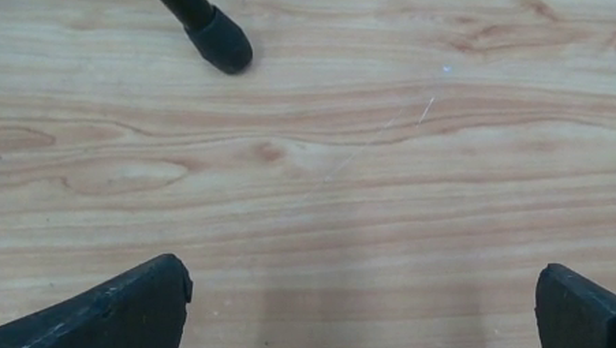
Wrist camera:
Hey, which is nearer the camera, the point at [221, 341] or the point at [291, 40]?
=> point at [221, 341]
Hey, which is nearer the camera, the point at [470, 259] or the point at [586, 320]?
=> point at [586, 320]
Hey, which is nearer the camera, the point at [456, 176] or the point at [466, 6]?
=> point at [456, 176]
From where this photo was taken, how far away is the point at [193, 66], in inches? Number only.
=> 9.7
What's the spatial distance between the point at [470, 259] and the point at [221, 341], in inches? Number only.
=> 3.6
